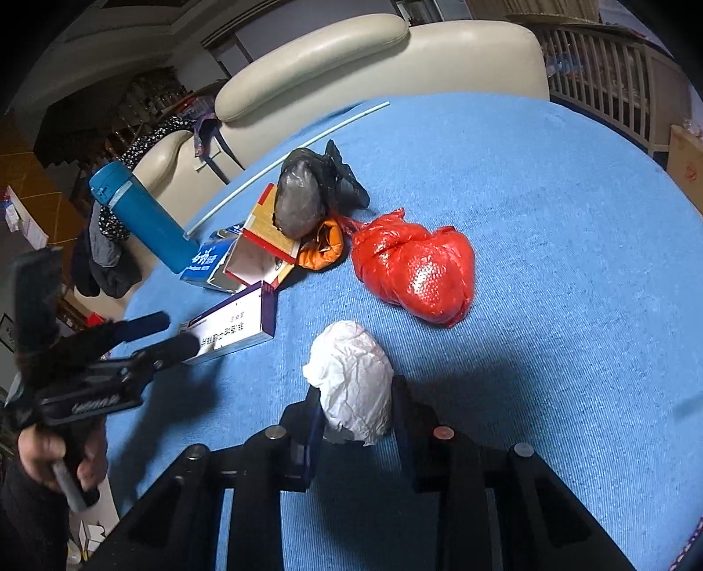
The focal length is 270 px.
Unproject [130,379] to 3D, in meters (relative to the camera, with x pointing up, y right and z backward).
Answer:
(-0.039, -0.126, -0.109)

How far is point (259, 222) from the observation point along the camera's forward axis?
0.178m

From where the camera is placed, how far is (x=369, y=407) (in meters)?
0.097

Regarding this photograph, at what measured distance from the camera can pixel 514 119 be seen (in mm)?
245

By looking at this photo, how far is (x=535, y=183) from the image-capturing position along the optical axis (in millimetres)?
169

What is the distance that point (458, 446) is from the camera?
67mm

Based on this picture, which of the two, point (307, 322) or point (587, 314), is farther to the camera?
point (307, 322)

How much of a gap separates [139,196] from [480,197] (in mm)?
426

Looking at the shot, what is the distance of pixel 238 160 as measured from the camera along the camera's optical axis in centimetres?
61.3

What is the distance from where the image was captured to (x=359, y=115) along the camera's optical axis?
1.500 ft

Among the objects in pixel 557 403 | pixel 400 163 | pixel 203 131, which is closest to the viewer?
pixel 557 403

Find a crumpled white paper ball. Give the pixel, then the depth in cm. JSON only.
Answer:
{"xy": [354, 378], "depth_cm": 9.8}

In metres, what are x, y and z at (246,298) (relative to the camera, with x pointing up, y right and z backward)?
(0.009, -0.083, -0.194)

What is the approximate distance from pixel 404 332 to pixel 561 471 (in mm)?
111

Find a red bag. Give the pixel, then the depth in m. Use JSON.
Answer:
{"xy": [418, 272], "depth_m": 0.116}

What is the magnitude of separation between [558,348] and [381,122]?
0.445 m

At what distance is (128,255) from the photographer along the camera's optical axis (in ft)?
2.685

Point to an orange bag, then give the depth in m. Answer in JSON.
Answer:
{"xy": [323, 246], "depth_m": 0.190}

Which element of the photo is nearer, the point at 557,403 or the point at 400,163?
the point at 557,403

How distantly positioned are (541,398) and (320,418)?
0.097m
